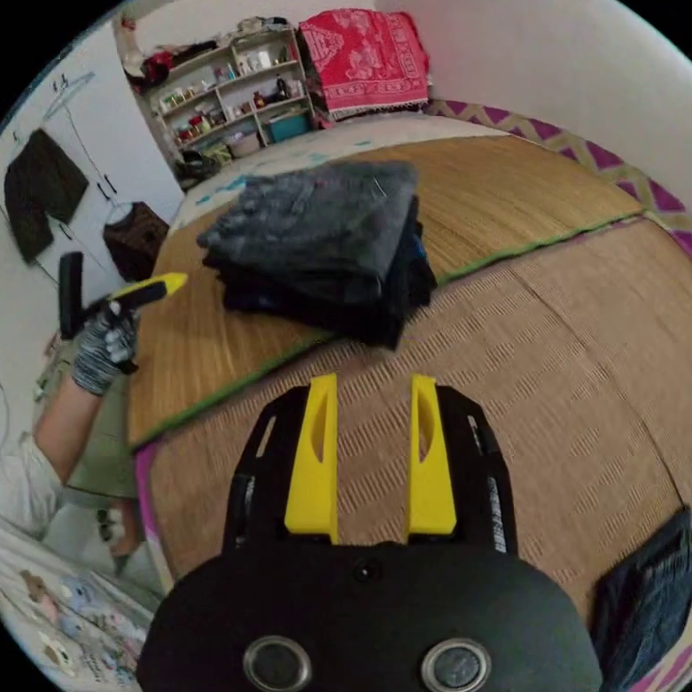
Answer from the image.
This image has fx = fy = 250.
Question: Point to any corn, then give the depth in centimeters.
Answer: I can't spot any corn.

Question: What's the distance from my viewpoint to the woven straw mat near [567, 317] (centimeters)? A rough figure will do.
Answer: Looks like 31 cm.

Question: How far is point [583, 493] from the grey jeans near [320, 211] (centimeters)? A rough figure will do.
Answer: Just about 53 cm.

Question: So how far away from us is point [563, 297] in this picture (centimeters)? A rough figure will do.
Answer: 33 cm, roughly.

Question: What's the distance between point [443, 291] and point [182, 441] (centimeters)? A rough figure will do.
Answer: Around 47 cm.

